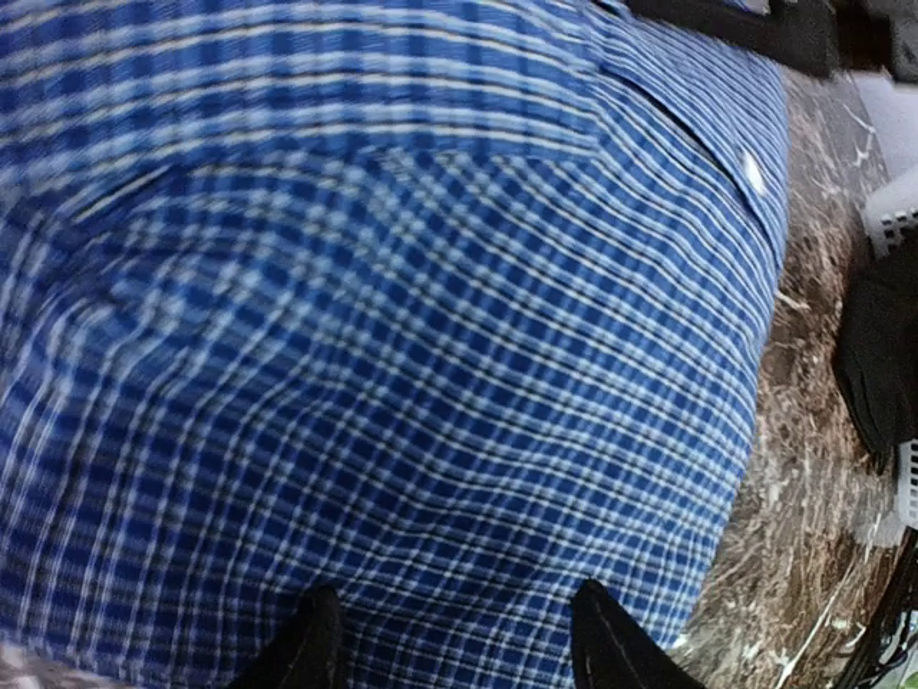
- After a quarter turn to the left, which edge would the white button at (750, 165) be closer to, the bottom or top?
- Top.
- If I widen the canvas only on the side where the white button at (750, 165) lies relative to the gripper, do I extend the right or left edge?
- Right.
